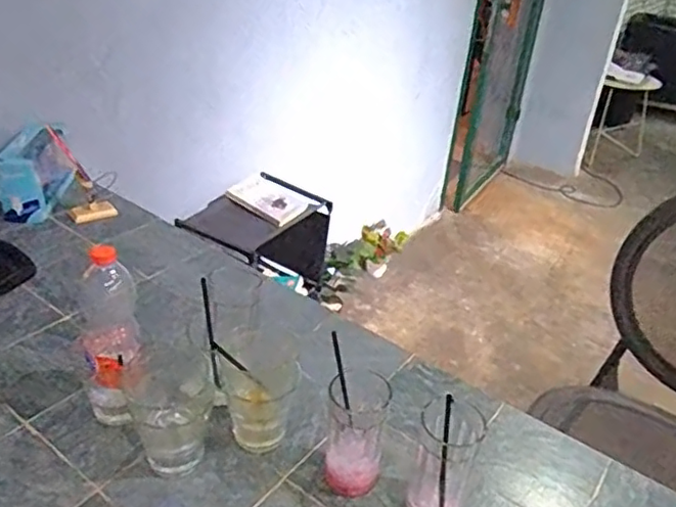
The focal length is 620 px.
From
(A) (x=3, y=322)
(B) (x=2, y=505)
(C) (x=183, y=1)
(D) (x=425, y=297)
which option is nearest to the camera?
(B) (x=2, y=505)

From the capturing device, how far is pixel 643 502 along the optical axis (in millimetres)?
750

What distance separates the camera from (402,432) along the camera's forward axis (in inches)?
31.14

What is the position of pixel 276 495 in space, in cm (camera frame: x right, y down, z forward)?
(-7.1, 28.2, 72.3)

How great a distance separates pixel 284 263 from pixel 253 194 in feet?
0.780

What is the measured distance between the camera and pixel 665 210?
115.7 centimetres

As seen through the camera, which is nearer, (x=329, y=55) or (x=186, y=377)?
(x=186, y=377)

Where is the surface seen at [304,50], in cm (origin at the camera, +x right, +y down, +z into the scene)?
(-12.1, -73.2, 220.7)

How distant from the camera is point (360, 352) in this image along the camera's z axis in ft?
3.096

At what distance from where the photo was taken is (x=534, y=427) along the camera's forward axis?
2.797 feet

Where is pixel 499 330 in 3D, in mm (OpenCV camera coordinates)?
(712, 339, 2707)

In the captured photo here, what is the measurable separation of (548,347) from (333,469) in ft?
7.054

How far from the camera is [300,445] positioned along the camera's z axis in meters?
0.788

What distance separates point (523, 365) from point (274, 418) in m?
2.024

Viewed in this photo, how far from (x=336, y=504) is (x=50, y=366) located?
45.1 cm

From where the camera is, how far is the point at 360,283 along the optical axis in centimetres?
291.1

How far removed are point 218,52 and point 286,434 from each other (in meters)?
1.510

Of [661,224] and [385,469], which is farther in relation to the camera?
[661,224]

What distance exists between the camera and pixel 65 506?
0.690 meters

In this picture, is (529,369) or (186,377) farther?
(529,369)

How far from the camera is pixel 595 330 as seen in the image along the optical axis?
273.4cm

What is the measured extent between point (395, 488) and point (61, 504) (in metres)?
0.377

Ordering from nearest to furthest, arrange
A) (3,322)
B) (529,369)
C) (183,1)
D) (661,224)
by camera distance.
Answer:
(3,322) < (661,224) < (183,1) < (529,369)
